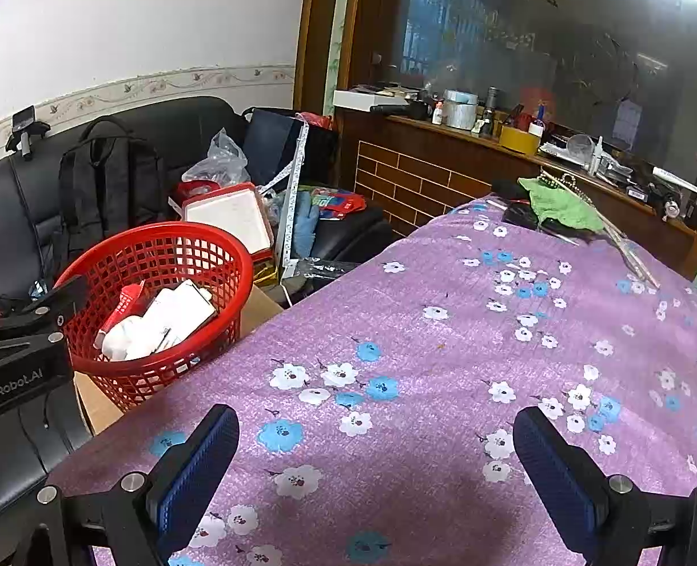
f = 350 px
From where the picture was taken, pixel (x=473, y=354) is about 11.0 inches away.
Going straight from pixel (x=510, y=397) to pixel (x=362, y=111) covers 40.7 inches.
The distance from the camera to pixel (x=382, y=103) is 39.5 inches.
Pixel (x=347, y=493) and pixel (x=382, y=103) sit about 42.7 inches from each other.
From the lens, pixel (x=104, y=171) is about 25.5 inches away.
